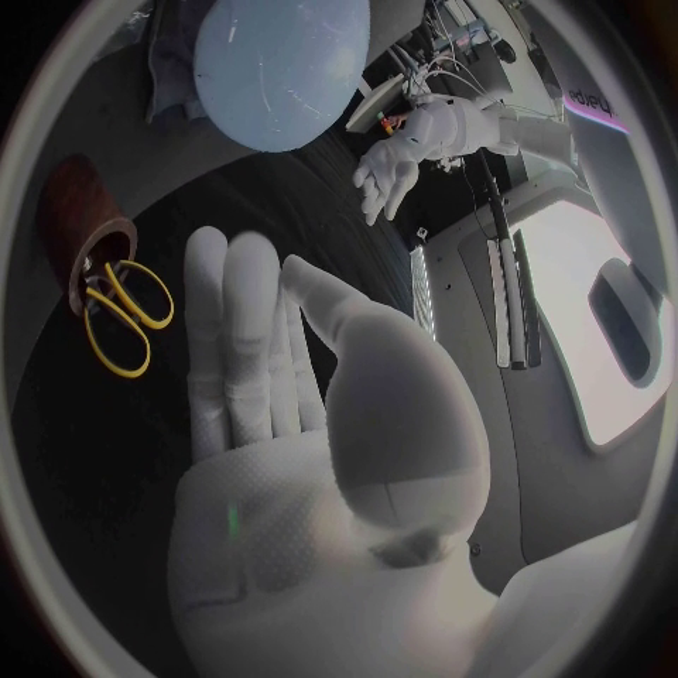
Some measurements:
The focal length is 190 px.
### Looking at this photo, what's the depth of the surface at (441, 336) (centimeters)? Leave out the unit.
170.0

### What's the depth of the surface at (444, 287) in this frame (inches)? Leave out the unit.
77.9

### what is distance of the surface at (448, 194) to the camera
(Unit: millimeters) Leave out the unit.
2098

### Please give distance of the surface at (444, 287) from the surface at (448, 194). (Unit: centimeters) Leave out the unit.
119.5

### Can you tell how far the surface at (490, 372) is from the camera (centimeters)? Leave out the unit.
118.5

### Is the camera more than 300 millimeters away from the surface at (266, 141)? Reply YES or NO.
NO.

